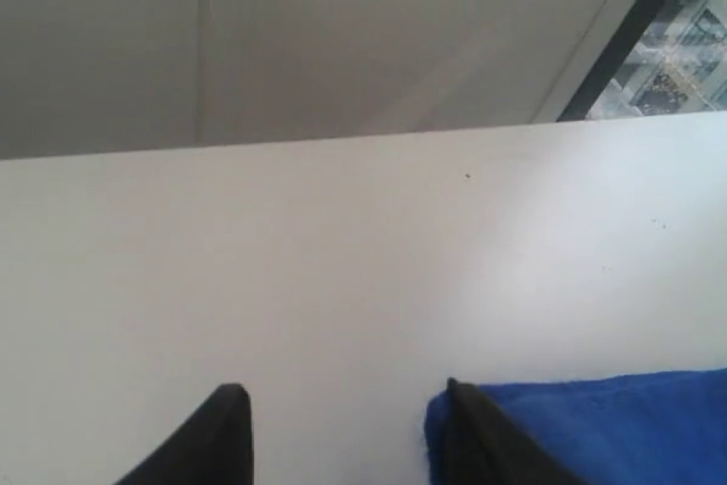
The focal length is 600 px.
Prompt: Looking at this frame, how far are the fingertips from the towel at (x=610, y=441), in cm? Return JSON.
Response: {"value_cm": 20.6}

